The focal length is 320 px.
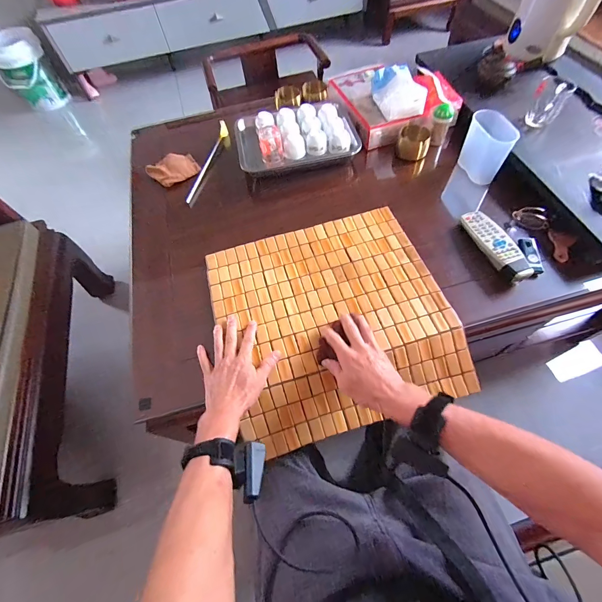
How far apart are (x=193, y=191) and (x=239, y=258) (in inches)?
9.82

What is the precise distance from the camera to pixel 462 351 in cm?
54.4

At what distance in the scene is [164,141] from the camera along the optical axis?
90.9 centimetres

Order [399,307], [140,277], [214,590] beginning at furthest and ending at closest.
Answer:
[140,277], [399,307], [214,590]

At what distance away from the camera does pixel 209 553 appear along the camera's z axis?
11.94 inches

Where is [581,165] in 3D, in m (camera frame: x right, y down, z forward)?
(0.599, -0.289, 0.672)

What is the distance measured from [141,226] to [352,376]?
23.06 inches

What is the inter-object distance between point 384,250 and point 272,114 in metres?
0.494

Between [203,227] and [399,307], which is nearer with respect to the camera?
[399,307]

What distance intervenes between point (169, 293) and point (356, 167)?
22.45 inches

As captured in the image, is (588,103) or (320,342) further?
(588,103)

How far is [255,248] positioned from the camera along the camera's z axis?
66.6 cm

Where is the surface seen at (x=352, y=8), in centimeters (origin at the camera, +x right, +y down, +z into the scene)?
(34.1, -192.6, 207.2)

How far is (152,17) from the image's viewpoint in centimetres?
195.7

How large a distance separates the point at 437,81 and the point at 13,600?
71.08 inches

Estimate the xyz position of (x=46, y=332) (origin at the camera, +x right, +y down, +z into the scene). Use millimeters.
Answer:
(-715, 88, 884)

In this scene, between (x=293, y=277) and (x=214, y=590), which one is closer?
(x=214, y=590)

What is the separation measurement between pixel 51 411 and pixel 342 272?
2.607ft

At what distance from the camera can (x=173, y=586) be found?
271mm

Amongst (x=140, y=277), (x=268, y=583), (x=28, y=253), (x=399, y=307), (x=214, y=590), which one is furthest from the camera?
(x=28, y=253)

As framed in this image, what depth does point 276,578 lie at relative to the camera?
439 millimetres

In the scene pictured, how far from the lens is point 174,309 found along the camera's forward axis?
0.627 m

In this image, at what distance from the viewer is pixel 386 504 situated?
1.611 ft
